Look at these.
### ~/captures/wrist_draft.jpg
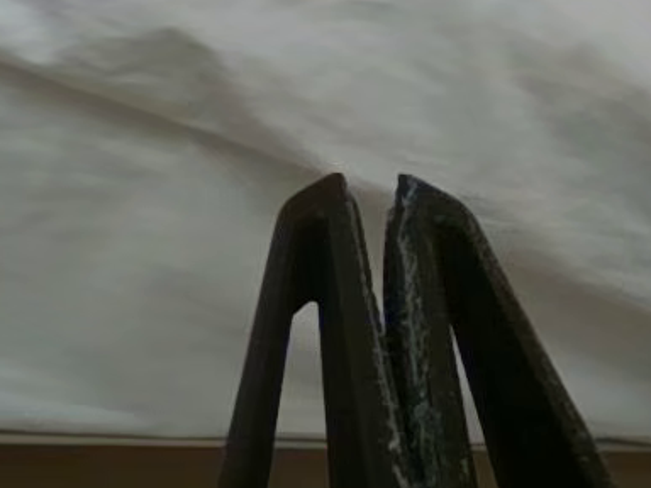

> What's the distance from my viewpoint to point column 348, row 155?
46 centimeters
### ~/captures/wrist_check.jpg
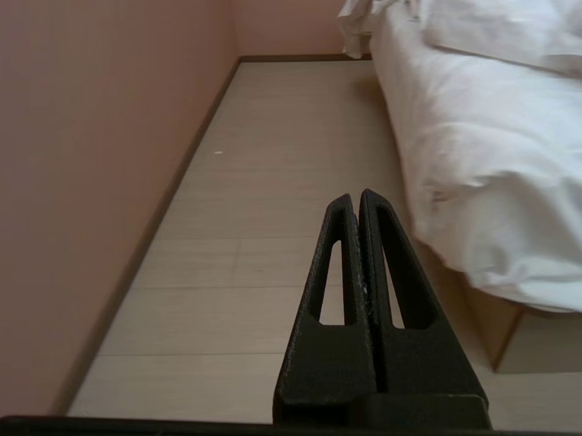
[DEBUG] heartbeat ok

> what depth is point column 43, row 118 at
77 centimeters
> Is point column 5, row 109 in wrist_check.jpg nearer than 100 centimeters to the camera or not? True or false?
true
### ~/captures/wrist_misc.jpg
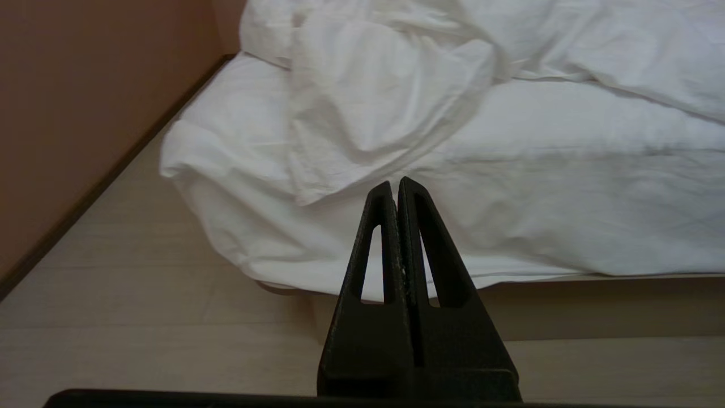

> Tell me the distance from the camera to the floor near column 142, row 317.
92 centimeters
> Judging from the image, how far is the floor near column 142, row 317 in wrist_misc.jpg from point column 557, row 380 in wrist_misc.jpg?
97 centimeters
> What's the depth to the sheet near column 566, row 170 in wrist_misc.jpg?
49 centimeters
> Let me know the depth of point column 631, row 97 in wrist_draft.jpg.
44 centimeters
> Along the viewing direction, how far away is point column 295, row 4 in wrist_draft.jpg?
44 centimeters
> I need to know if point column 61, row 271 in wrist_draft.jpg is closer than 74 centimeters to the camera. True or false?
true
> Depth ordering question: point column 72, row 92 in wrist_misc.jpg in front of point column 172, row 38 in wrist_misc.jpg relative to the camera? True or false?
true
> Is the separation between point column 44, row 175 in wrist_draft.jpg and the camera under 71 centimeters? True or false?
true
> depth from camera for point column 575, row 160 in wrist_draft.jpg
46 centimeters
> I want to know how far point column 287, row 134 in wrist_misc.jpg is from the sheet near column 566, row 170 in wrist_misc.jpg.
38 centimeters
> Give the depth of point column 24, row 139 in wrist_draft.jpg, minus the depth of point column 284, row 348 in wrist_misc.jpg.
-34 centimeters
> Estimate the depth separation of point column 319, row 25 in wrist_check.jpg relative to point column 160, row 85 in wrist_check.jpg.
112 centimeters
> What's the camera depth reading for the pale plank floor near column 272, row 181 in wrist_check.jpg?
140 centimeters
